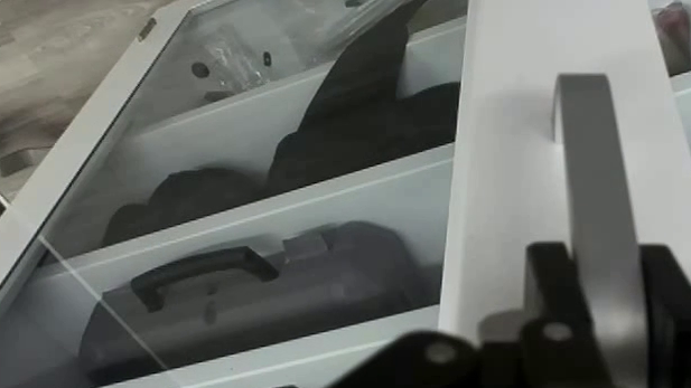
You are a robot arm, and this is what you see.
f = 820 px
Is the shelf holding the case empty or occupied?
The shelf is occupied.
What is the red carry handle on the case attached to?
The carry handle is black, not red; it's on the case's top.
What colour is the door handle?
Silver grey
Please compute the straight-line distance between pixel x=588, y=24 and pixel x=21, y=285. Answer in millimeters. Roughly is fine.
745 millimeters.
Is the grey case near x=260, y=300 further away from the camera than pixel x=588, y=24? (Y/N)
Y.
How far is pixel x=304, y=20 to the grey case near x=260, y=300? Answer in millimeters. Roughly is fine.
641 millimeters.
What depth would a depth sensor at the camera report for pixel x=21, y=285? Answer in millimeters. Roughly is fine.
865 millimeters.
